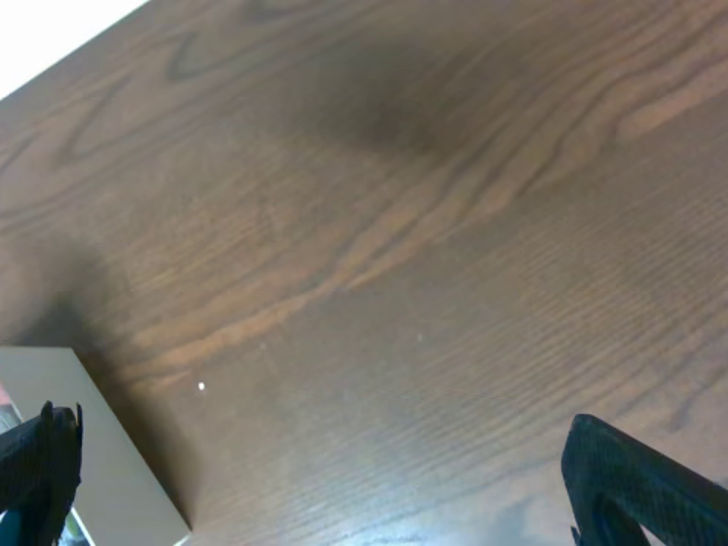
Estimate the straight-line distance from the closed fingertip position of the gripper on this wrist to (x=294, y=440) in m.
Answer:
0.29

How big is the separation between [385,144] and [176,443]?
0.29 metres

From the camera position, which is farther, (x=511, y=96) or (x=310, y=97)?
(x=310, y=97)

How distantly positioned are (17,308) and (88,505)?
0.23 m

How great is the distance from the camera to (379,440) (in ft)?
1.17

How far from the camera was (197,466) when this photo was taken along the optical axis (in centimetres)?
37.5

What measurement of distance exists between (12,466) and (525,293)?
331 mm

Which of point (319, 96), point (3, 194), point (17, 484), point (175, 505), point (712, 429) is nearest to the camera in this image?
point (17, 484)

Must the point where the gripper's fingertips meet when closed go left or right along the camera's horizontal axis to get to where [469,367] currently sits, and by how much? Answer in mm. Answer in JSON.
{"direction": "right", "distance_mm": 82}

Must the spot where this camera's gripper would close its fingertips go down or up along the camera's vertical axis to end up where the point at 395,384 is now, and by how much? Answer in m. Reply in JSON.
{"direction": "down", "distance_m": 0.046}

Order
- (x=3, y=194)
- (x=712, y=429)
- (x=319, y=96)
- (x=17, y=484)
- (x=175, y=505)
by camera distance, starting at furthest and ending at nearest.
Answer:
(x=3, y=194)
(x=319, y=96)
(x=175, y=505)
(x=712, y=429)
(x=17, y=484)

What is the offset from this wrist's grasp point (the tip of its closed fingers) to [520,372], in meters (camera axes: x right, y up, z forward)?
(0.116, -0.034, 0.254)

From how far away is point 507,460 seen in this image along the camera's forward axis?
341 mm

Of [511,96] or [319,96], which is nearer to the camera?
[511,96]

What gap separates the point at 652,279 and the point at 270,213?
0.920 feet

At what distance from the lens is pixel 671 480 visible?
7.2 centimetres

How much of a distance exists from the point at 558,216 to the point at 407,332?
0.447 feet

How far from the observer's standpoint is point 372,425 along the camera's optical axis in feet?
1.18

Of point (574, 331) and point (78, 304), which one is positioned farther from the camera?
point (78, 304)

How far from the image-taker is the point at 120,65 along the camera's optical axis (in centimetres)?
45.5

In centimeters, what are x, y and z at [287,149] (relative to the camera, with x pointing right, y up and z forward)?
(-6.5, 10.4, 40.9)

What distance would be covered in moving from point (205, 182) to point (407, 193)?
17.4 cm

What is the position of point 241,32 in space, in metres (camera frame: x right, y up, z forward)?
(-0.111, 0.219, 0.437)

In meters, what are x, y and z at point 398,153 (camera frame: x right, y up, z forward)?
(0.026, 0.094, 0.391)

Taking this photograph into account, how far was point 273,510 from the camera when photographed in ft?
1.18

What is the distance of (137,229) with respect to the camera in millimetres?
420

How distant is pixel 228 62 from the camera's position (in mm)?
434
